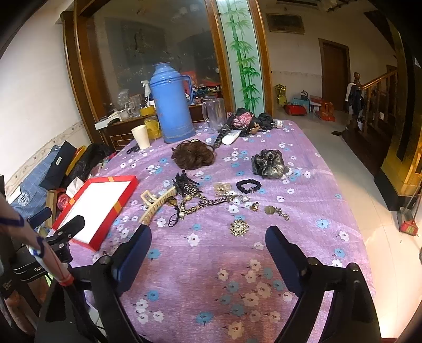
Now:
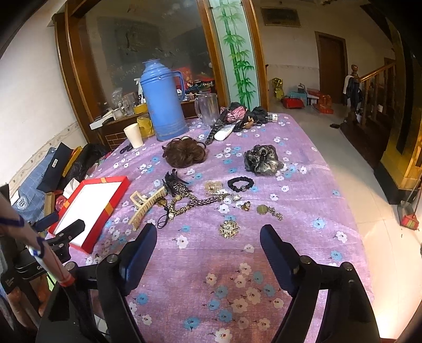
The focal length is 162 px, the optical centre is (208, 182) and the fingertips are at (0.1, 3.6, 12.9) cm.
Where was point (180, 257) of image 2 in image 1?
[191, 254]
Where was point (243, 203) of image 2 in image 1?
[251, 204]
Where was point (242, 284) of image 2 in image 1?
[252, 279]
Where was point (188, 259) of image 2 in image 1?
[199, 256]
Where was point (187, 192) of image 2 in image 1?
[197, 192]
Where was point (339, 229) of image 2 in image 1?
[341, 229]
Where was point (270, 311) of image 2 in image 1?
[280, 304]
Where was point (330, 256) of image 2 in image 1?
[333, 253]
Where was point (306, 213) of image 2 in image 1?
[311, 214]
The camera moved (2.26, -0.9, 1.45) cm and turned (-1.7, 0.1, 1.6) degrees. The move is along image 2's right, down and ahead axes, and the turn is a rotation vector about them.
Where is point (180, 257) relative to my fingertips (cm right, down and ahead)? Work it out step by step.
Match in image 1: (191, 254)
Lens distortion: too large to triangulate
Estimated depth ~ 26.2 cm
Right of the camera ~ -5.0 cm
Down from the camera ~ 13.2 cm
From the fingertips = (right, down, depth) - fingertips = (-5.0, 13.2, 26.2) - (0.1, 3.6, 12.9) = (-5.1, 9.6, 13.3) cm
Between the fingers? no
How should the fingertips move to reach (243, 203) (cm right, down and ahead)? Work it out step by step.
Match in image 1: (251, 204)
Lens distortion: small
Corrected for the turn = (251, 204) rotated by (1.7, -0.1, -1.6) degrees = (251, 198)
Disparity in x = 251 - 243 = 8 px, too small to triangulate
Estimated depth ~ 33.2 cm
Right of the camera ~ 7.4 cm
Down from the camera ~ 4.4 cm
From the fingertips = (right, down, depth) - fingertips = (7.4, 4.4, 33.2) - (0.1, 3.6, 12.9) = (7.3, 0.8, 20.3) cm
Between the fingers? no
